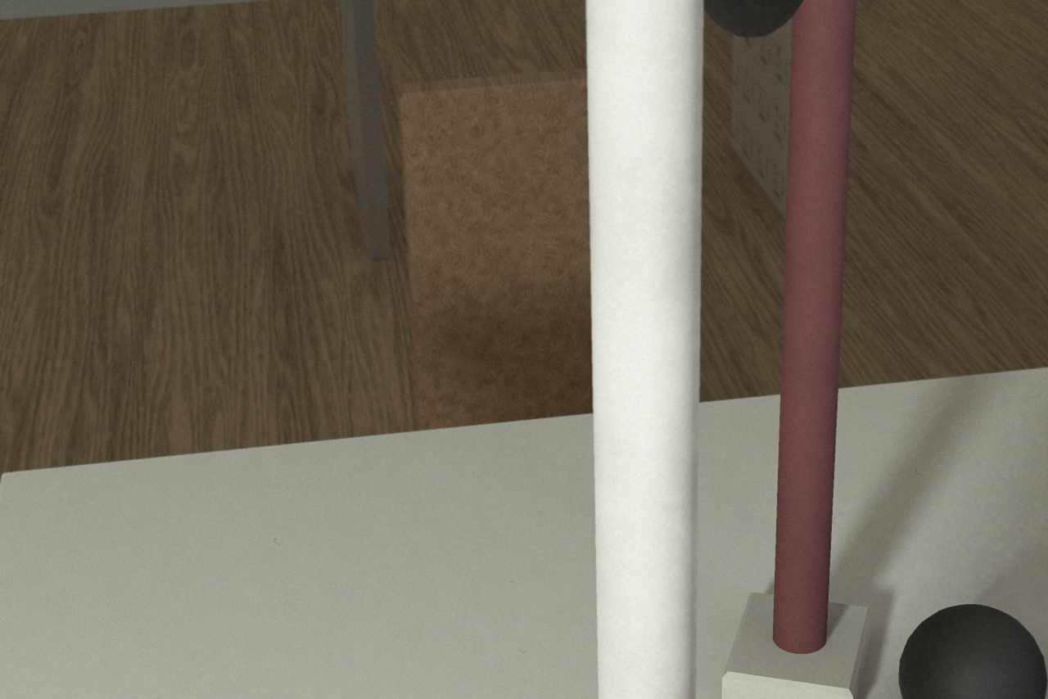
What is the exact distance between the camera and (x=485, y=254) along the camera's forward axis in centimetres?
203.3

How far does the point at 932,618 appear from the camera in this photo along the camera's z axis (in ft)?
2.418

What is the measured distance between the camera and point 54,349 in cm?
306.1

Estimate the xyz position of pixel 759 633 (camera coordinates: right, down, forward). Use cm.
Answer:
(9.9, 12.0, 79.3)

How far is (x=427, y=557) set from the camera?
88.2 cm

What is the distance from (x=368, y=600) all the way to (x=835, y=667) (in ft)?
0.703

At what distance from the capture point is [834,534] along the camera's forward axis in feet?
2.918

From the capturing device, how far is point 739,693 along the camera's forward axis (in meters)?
0.771

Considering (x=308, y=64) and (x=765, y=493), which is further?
(x=308, y=64)

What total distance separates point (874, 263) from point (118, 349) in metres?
1.287

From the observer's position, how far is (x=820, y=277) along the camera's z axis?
704 mm

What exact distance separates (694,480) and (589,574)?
431 millimetres

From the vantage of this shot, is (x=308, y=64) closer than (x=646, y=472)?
No

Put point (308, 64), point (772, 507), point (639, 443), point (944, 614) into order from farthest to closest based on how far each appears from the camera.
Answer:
point (308, 64) → point (772, 507) → point (944, 614) → point (639, 443)

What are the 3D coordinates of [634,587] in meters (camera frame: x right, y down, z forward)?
(0.026, 0.056, 0.446)

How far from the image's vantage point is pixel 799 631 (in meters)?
0.774

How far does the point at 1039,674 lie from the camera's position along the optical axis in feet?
2.365

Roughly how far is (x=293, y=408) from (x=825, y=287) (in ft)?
7.197

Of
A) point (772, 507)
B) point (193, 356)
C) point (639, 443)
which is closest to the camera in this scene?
point (639, 443)

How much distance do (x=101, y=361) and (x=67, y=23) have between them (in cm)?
199.4

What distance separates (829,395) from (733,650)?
0.125 meters

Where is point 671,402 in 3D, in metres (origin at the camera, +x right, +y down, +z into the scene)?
(0.033, 0.012, 0.425)

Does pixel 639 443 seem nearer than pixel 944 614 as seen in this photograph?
Yes
